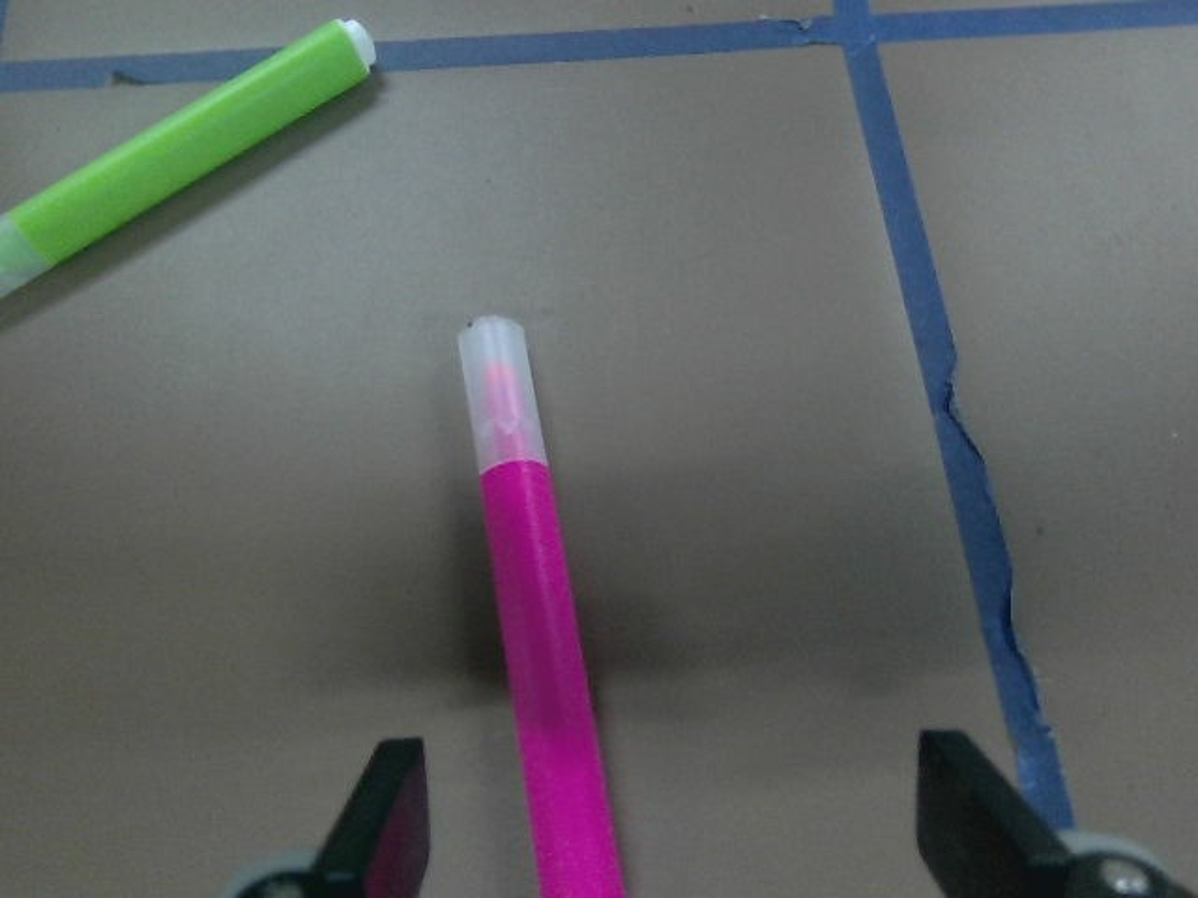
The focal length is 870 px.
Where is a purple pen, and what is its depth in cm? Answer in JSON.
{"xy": [547, 674], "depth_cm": 17.3}
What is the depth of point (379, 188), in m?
0.222
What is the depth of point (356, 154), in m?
0.226
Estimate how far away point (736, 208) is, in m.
0.223
